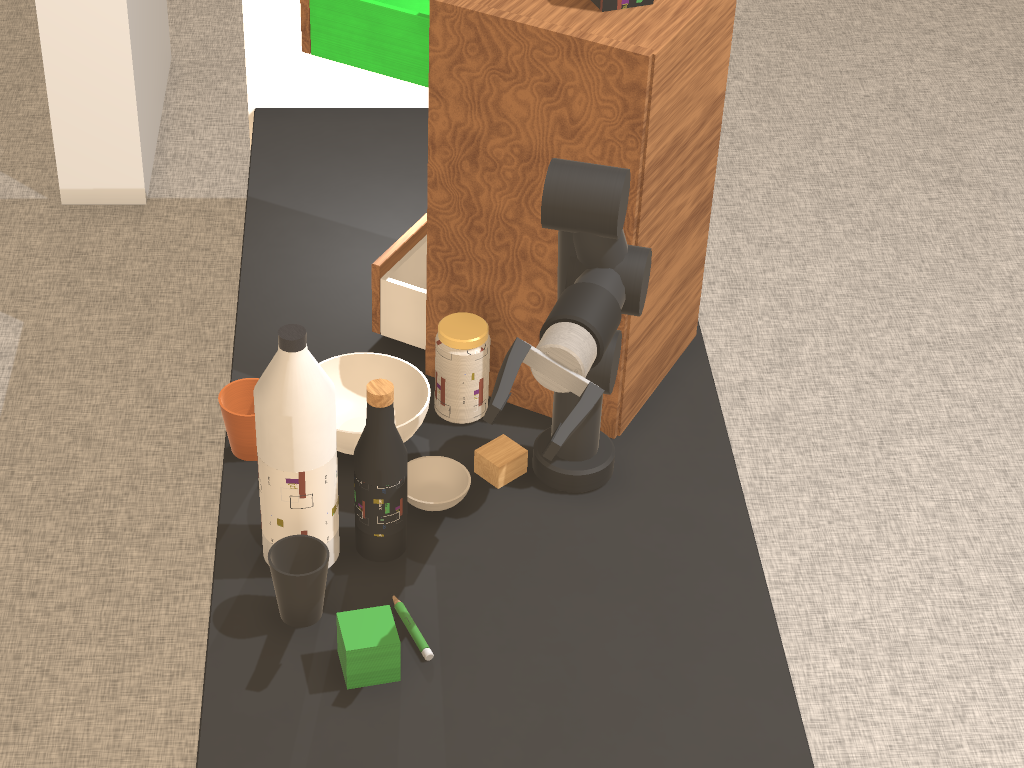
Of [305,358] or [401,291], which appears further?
[401,291]

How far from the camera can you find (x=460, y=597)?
81.10 inches

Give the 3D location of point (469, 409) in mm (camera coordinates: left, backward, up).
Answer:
(53, -2291, -32)

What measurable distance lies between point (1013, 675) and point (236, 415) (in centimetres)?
142.4

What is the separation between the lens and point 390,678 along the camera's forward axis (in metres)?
1.948

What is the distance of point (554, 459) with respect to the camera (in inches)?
86.86

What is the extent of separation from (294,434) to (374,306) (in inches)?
18.95

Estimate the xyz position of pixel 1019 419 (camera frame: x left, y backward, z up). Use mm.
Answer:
(-964, -3466, -67)

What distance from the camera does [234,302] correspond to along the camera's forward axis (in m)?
3.677

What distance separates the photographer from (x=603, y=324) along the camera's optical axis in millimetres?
1900

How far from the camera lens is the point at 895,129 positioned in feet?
14.279

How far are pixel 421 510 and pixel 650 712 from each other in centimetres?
40.4

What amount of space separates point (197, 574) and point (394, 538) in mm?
1044

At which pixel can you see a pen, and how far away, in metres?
(413, 629), 2.002 metres

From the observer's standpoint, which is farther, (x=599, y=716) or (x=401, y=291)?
(x=401, y=291)

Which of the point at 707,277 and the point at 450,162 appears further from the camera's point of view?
the point at 707,277

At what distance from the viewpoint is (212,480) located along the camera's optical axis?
127.41 inches

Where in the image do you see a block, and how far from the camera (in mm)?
(500, 461), 2202 mm

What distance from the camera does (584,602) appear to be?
206.1cm
